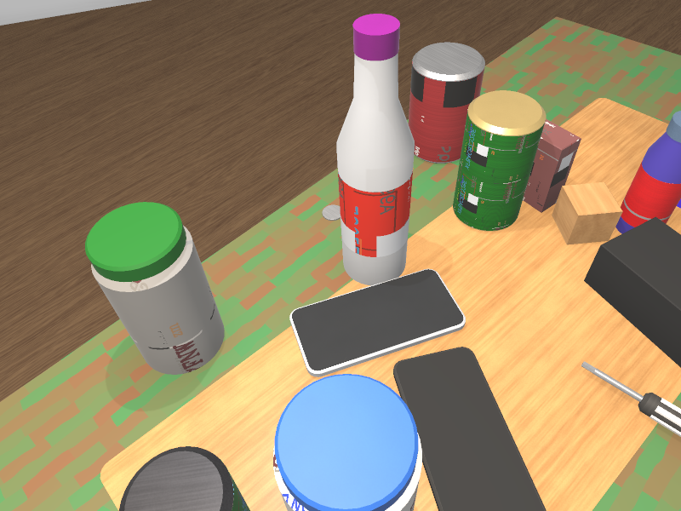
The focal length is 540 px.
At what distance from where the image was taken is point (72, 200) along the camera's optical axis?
6.208ft

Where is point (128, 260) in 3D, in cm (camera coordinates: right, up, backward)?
(-13.7, -0.3, -34.5)

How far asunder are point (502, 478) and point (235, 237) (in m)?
1.459

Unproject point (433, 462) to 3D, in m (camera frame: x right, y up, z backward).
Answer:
(0.066, -0.146, -0.377)

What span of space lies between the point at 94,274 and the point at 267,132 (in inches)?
71.81

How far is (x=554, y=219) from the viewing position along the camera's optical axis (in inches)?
21.19

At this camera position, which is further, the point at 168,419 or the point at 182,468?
the point at 168,419

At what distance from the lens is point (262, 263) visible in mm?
519

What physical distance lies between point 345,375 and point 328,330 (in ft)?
0.517

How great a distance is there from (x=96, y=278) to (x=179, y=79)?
7.449 feet

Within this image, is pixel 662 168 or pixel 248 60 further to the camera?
pixel 248 60

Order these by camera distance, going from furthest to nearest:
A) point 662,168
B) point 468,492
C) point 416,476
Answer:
point 662,168 → point 468,492 → point 416,476

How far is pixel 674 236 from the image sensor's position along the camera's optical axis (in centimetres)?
45.3

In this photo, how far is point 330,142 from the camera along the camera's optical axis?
6.734 feet

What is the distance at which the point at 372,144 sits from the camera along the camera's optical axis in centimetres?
38.3

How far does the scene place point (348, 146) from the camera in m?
0.393

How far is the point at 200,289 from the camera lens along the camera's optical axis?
39.6 cm
